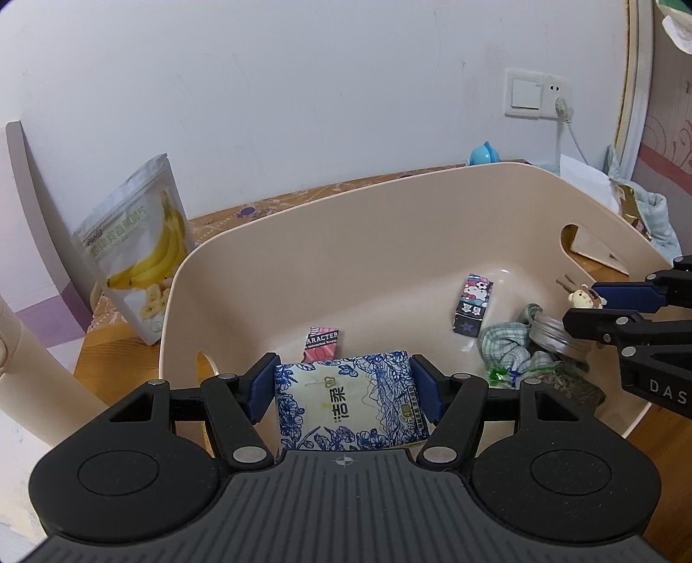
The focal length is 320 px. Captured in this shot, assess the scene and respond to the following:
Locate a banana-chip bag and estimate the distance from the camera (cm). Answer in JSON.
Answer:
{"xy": [138, 251], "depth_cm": 24.2}

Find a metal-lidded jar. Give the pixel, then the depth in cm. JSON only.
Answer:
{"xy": [549, 334], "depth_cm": 19.2}

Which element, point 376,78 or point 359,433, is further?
point 376,78

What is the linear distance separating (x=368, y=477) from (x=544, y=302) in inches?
11.00

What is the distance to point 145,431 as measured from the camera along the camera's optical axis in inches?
2.37

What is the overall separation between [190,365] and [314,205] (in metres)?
0.127

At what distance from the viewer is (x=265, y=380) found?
0.120 metres

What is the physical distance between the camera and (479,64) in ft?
1.275

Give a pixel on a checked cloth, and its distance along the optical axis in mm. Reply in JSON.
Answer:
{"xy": [506, 347], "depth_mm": 219}

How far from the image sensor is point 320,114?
409 millimetres

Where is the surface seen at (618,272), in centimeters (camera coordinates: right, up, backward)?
(33.4, 1.4, -28.7)

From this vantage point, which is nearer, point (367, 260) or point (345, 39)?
point (367, 260)

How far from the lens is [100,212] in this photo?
0.199 meters

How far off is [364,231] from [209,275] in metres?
0.114

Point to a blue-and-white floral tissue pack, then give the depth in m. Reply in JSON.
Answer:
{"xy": [346, 403], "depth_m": 0.124}

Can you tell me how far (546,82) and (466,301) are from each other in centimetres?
49.1

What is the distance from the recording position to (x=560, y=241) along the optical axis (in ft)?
0.769

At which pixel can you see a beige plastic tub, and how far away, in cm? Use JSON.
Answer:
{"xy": [389, 186], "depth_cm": 22.0}

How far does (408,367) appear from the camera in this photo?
0.135 m

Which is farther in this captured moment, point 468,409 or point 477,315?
point 477,315

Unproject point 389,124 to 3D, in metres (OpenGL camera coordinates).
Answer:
(0.066, 0.237, -0.438)

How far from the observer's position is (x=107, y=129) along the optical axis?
32.8cm
